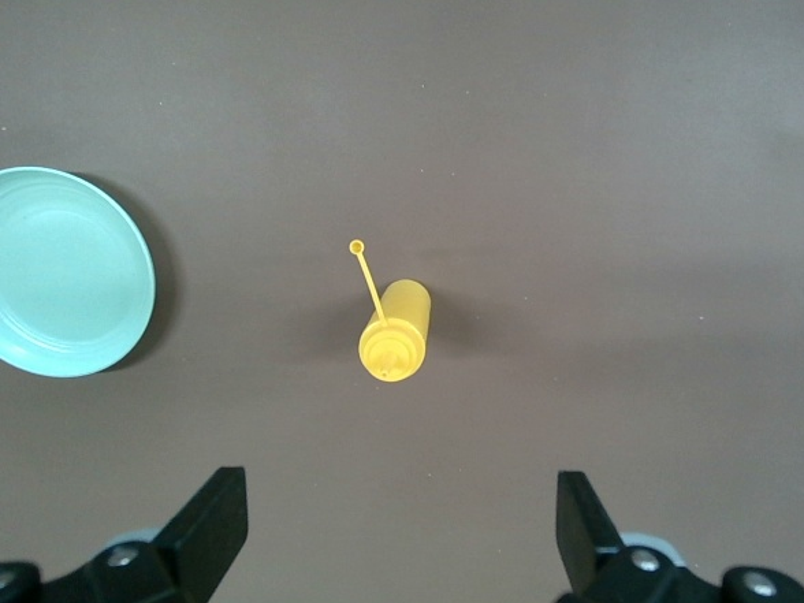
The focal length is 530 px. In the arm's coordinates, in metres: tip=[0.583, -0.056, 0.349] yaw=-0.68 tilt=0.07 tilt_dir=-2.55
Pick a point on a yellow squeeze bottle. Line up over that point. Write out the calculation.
Yellow squeeze bottle: pixel (397, 331)
Spot straight below the gripper: (433, 284)
Gap right in the image ≈ -0.021 m
Gap up in the image ≈ -0.007 m
Image right, in the arm's axes = (cos(yaw), sin(yaw)) = (cos(-0.68), sin(-0.68)) = (0.778, -0.629)
Image up, in the arm's axes = (-sin(yaw), cos(yaw)) = (0.629, 0.778)
Move = gap right · image right + gap up · image up = -0.021 · (0.778, -0.629) + (-0.007) · (0.629, 0.778) = (-0.021, 0.008) m
Target = tip + move = (0.583, -0.056) + (-0.021, 0.008) = (0.562, -0.048) m
Length of the move = √((-0.021)² + 0.008²) = 0.022 m
Already lined up (within 0.02 m)? 0.022 ≥ 0.02, so no
